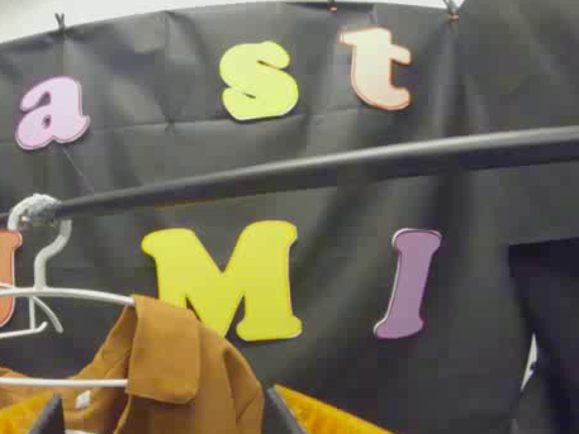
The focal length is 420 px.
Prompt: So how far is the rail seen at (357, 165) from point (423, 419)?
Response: 100 cm

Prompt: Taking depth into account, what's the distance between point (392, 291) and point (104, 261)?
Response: 68 cm

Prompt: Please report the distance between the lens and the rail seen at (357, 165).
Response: 21 cm

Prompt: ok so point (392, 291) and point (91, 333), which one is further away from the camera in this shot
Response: point (392, 291)

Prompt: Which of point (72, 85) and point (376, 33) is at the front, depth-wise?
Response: point (72, 85)

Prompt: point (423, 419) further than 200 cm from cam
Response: no

